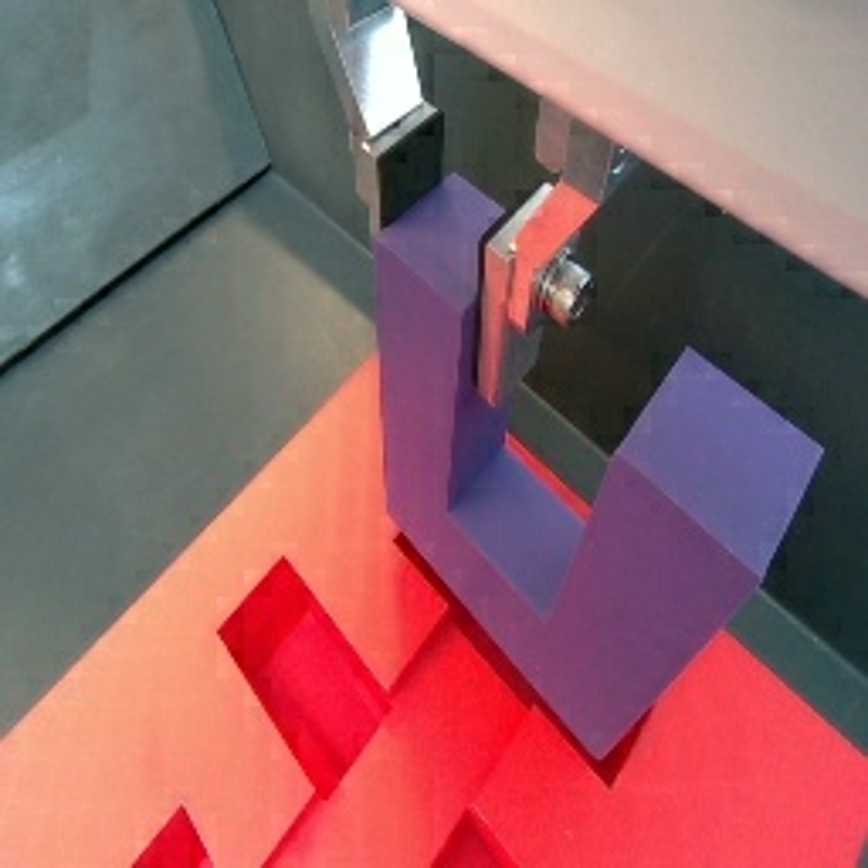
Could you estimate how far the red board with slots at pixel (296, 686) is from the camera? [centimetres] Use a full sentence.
Looking through the camera, the red board with slots at pixel (296, 686) is about 23.8 centimeters away.
